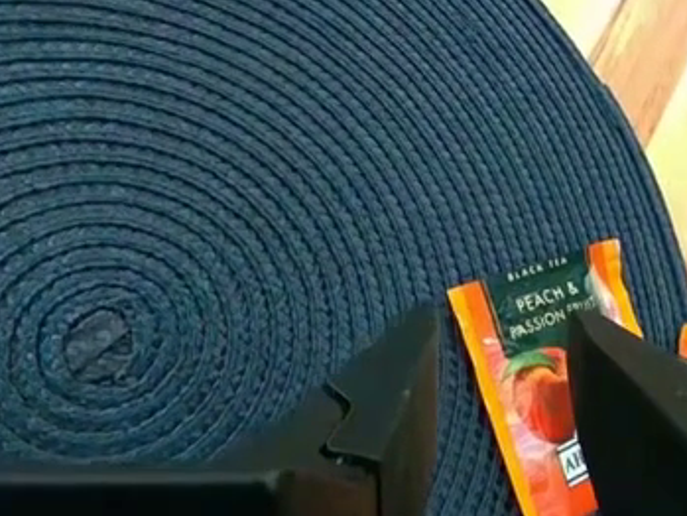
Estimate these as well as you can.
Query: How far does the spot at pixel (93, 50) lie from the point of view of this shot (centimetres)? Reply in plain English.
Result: In this image, the depth of the spot at pixel (93, 50) is roughly 17.5 cm.
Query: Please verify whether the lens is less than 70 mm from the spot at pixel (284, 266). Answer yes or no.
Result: No.
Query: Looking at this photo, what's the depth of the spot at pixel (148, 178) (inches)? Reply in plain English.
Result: The range from the camera to the spot at pixel (148, 178) is 6.8 in.
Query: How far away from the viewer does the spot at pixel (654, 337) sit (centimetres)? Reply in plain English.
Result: The spot at pixel (654, 337) appears at a camera distance of 21.1 cm.
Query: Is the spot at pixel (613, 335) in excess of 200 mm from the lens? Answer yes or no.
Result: No.
